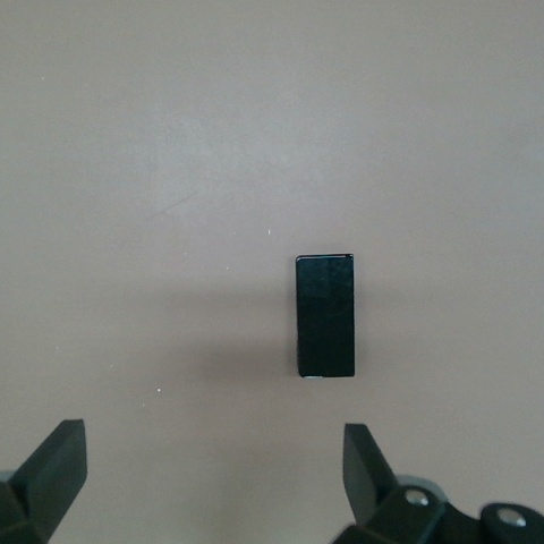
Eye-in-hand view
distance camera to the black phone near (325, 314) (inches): 22
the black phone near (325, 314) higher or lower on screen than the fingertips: higher
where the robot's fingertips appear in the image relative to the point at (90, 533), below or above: above
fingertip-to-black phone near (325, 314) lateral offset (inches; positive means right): 4
